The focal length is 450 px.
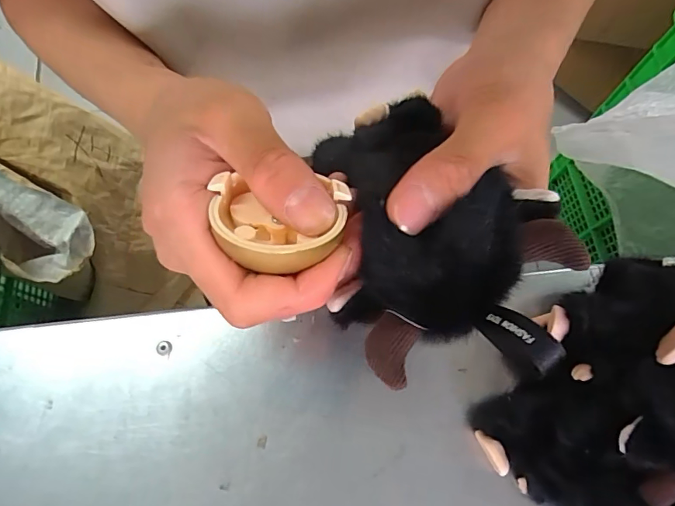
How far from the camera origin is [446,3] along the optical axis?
31.1cm

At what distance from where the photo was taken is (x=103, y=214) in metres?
0.70

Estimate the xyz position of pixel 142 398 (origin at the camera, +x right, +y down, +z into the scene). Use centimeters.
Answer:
(-12.0, 9.0, 27.5)

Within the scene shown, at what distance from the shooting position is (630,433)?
0.21 m

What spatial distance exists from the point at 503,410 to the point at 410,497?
7.3cm

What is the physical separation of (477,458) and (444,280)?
165 mm

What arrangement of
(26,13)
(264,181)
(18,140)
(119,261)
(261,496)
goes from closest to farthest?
(264,181) < (261,496) < (26,13) < (18,140) < (119,261)

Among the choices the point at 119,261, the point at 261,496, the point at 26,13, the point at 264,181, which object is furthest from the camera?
the point at 119,261

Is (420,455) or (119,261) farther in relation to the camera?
(119,261)

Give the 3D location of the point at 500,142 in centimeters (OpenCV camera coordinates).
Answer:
(6.4, -4.3, 17.5)

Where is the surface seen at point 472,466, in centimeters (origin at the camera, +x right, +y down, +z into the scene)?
(8.0, 12.5, 26.2)

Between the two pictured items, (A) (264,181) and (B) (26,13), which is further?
(B) (26,13)

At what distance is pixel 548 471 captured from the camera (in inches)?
9.68

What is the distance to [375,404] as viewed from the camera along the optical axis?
0.910ft

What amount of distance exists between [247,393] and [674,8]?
791 millimetres

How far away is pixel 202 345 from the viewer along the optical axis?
285 mm

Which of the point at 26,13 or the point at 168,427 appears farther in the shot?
the point at 26,13

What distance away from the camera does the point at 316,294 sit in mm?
159

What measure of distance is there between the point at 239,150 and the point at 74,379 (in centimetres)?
20.6

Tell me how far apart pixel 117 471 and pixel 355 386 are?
148mm

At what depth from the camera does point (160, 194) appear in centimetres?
15.9

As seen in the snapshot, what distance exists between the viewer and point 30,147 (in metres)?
0.61

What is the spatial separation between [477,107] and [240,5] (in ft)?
0.67
